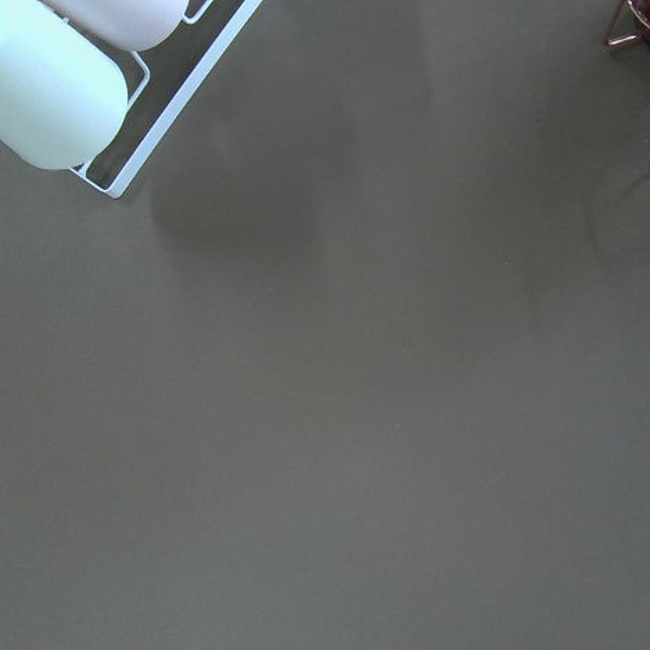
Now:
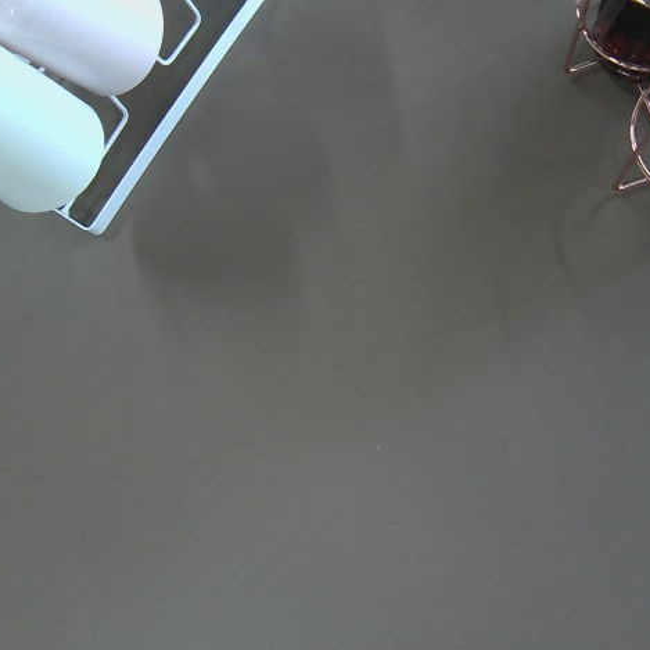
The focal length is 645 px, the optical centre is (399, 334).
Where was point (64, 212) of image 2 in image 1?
[81, 172]
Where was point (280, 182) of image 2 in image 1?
[304, 149]
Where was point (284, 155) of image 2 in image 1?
[310, 122]
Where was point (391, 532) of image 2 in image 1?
[407, 512]
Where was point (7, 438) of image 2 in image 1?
[18, 402]
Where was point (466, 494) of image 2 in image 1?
[485, 475]
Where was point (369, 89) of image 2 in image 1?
[399, 56]
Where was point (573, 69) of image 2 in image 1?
[612, 43]
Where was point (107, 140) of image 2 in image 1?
[129, 98]
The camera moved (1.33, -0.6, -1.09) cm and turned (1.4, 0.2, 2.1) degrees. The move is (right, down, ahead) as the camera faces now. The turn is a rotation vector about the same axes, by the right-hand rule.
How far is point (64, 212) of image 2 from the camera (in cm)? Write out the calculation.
Match in image 1: (81, 172)
Lens distortion: small
Corrected for the turn = (81, 172) rotated by (-1.4, -0.2, -2.1) degrees = (75, 200)
Parallax in y = 200 - 212 = -12 px
Pixels from centre = 200 - 334 = -134 px
Depth = (focal length × move down - pixels from centre × move ahead) / parallax = (645 × (-0.6) - (-134) × (-1.09)) / (-12) = (-387 - 146.06) / (-12) = -533.06 / (-12) = 44.4 cm
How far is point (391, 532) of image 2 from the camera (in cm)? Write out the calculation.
Match in image 1: (407, 512)
Lens distortion: small
Corrected for the turn = (407, 512) rotated by (-1.4, -0.2, -2.1) degrees = (412, 529)
Parallax in x = 412 - 391 = 21 px
Pixels from centre = 412 - 399 = 13 px
Depth = (focal length × move right - pixels from centre × move ahead) / parallax = (645 × 1.33 - 13 × (-1.09)) / 21 = (857.85 - (-14.17)) / 21 = 872.02 / 21 = 41.5 cm
